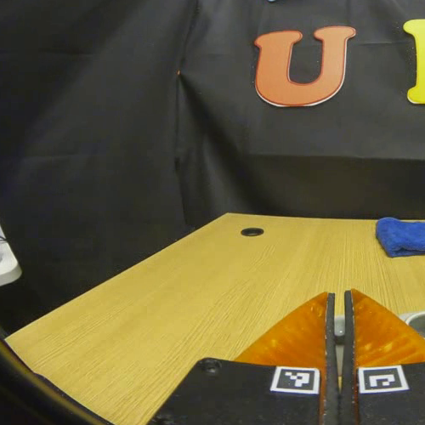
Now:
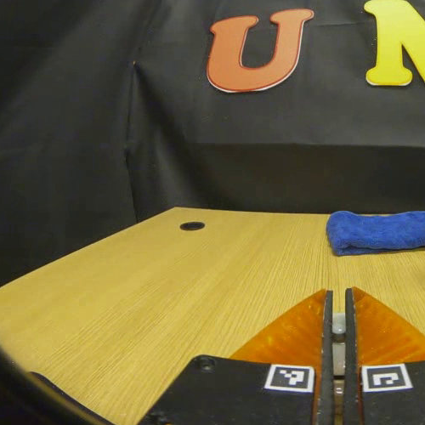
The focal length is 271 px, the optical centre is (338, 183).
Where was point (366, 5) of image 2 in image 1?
[405, 25]
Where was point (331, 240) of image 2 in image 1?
[384, 243]
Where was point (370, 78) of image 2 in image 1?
[411, 97]
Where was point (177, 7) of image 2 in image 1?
[216, 18]
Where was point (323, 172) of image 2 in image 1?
[369, 183]
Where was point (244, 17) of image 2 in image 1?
[287, 32]
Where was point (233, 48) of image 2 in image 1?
[280, 63]
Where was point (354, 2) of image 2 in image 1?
[393, 20]
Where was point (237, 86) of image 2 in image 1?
[287, 100]
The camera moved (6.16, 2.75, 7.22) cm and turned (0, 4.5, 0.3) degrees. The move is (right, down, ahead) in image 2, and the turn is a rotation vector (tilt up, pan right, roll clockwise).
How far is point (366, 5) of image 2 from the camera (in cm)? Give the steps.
Same point in image 1: (405, 25)
Lens distortion: too large to triangulate
Depth by eye ~ 57.2 cm
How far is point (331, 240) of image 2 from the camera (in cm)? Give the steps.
Same point in image 1: (384, 243)
Lens distortion: too large to triangulate
Depth by eye ~ 42.2 cm
